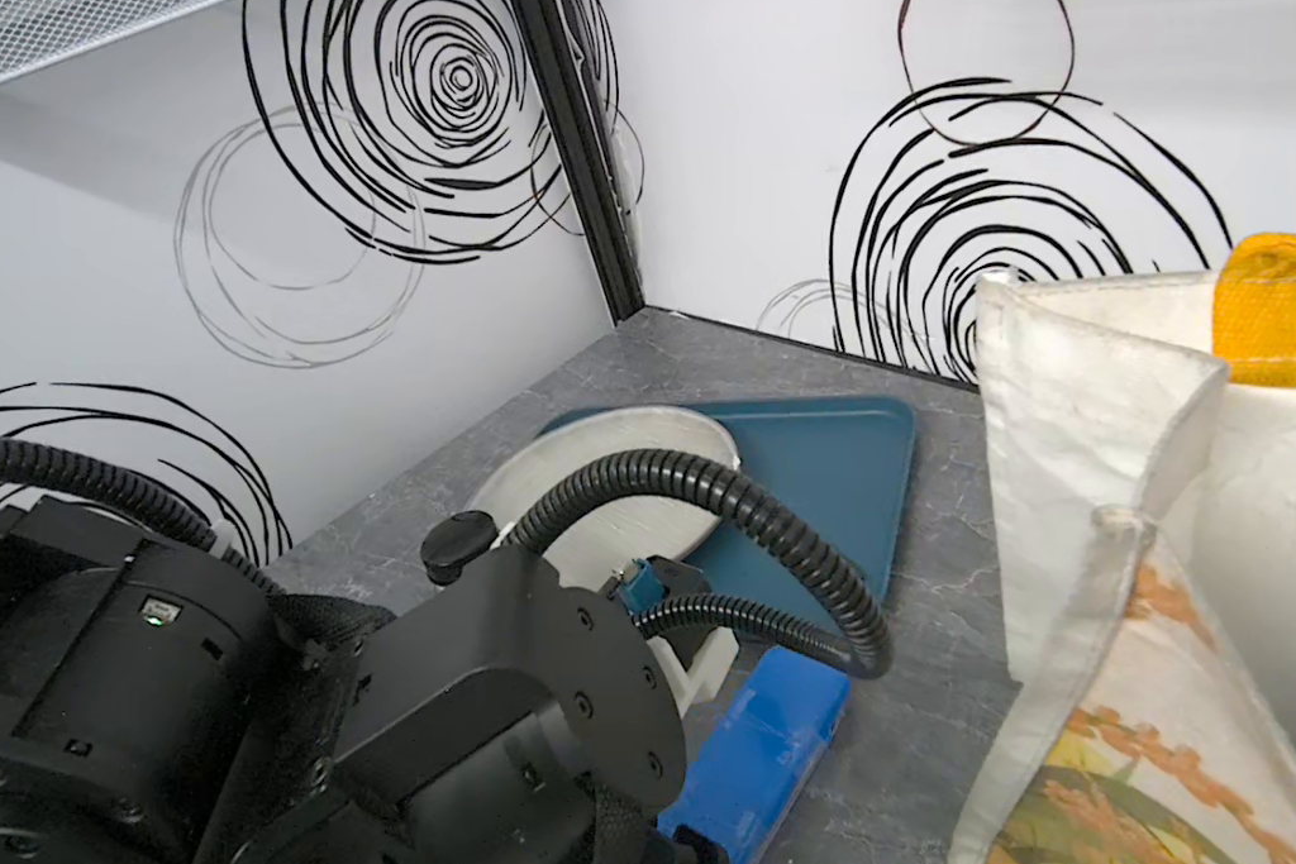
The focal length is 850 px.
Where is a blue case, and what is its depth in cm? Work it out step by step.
Position in the image: (773, 734)
Edge pixels: (712, 733), (801, 785)
Apparent size = sqrt((801 - 712)^2 + (785 - 733)^2) = 103 px
True size: about 4.6 cm
Distance = focal length * true size / apparent size = 850 * 4.6 / 103 = 38.0 cm
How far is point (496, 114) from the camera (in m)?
0.789
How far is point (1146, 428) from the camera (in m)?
0.240
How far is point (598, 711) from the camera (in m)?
0.198
